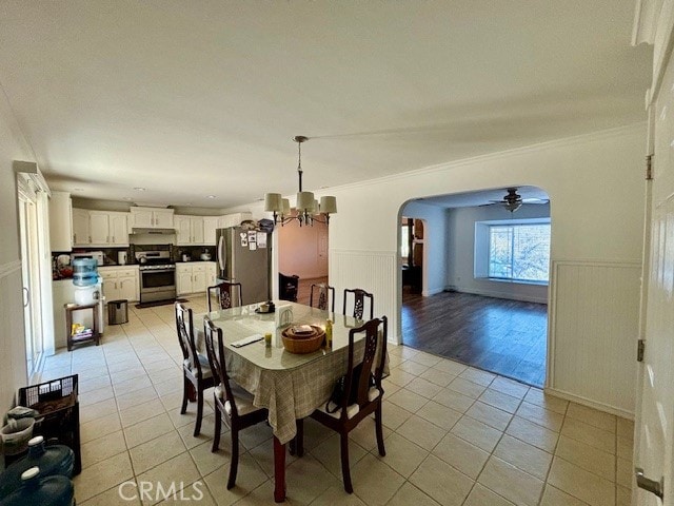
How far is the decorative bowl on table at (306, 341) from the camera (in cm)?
192.8
